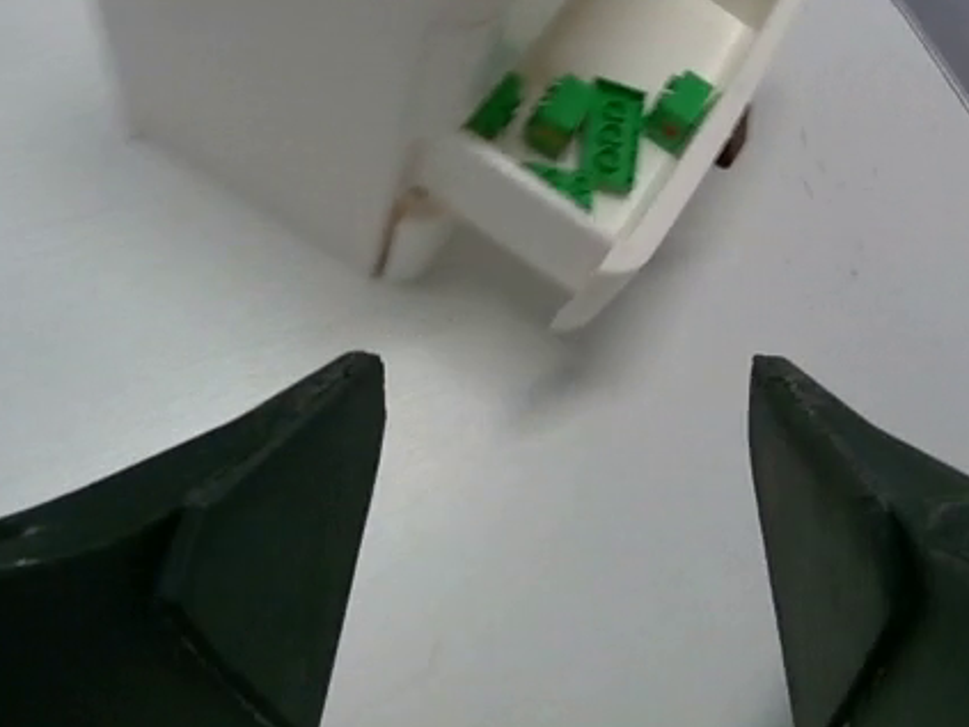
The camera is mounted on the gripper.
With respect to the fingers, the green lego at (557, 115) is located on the left.
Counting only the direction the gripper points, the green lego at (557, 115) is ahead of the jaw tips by 269 millimeters.
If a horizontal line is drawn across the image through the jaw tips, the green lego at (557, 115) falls above it.
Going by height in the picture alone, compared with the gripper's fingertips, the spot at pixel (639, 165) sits higher.
